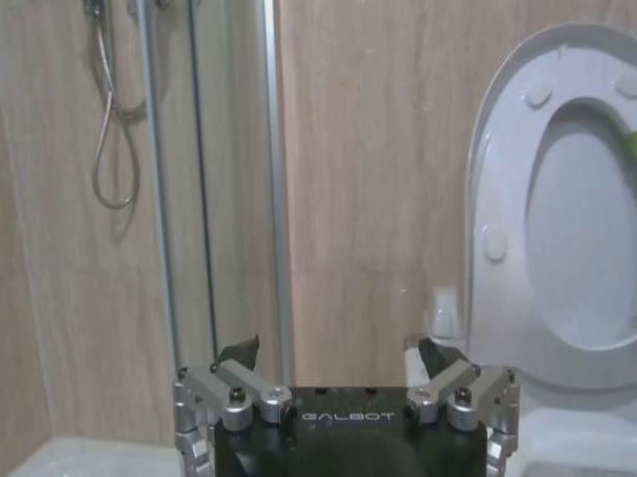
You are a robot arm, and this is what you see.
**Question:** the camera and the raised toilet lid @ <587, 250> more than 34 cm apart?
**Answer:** Yes

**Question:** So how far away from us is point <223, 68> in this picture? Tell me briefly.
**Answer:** About 69.7 cm from the camera.

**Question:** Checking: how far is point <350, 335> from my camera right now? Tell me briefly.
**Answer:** Point <350, 335> sits about 93.0 cm away.

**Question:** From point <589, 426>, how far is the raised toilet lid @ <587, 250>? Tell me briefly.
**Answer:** roughly 22.1 cm

